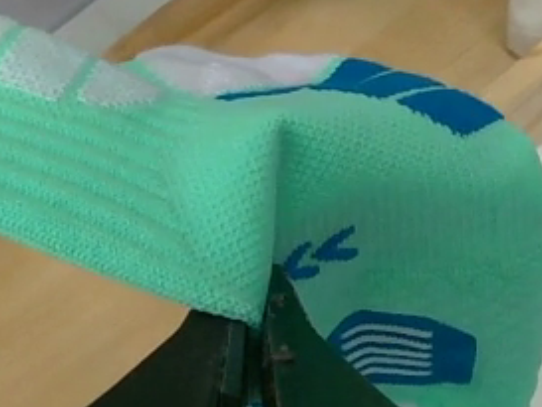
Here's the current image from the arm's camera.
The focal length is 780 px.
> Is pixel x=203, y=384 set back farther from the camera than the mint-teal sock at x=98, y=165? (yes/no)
no
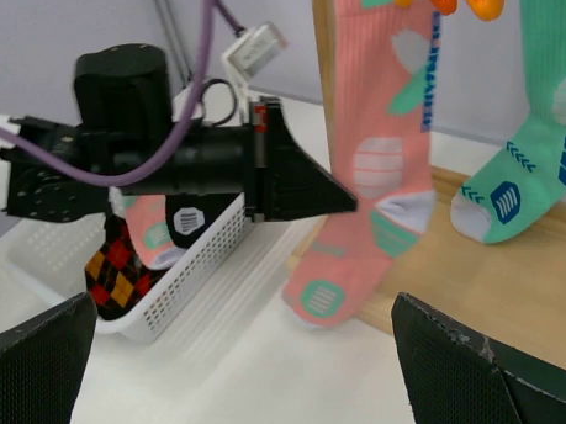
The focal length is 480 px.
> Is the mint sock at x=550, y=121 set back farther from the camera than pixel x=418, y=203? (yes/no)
yes
